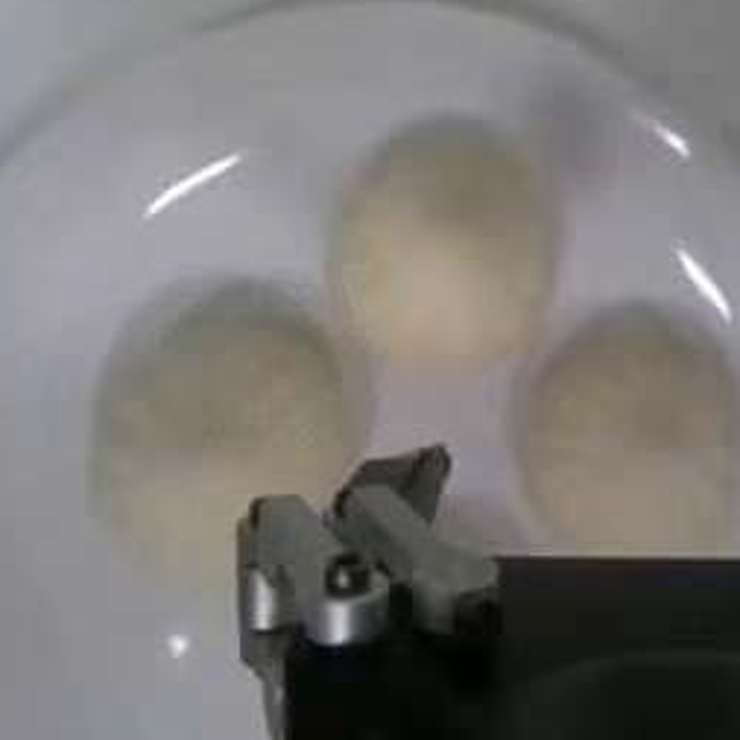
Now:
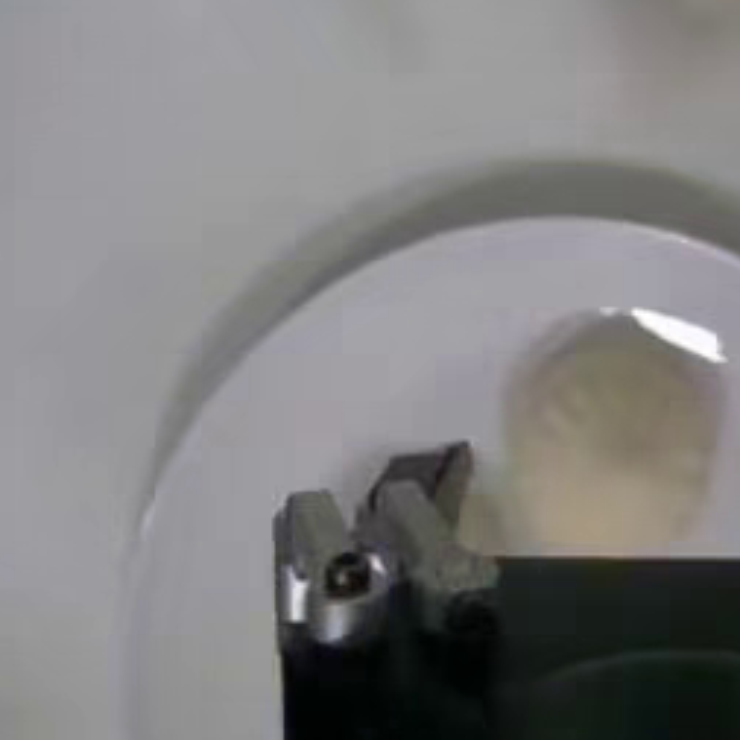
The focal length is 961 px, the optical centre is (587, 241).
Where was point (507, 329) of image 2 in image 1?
[319, 125]
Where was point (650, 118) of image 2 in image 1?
out of view
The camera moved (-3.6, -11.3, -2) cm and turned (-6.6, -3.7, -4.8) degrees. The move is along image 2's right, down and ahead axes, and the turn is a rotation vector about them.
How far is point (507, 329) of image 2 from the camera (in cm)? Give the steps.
Match in image 1: (319, 125)
Lens distortion: small
With the camera's turn undone = (319, 125) rotated by (6.6, 3.7, 4.8) degrees = (395, -6)
Shift in y = -6 - 329 = -335 px
Pixels from centre = -6 - 241 = -247 px
Depth = (focal length * move down - pixels from centre * move ahead) / shift = (961 * (-11.3) - (-247) * (-2)) / (-335) = (-10859.3 - 494) / (-335) = -11353.3 / (-335) = 33.9 cm
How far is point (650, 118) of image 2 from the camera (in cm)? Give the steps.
Match in image 1: out of view, so can't triangulate
Depth by eye ≈ 35.3 cm
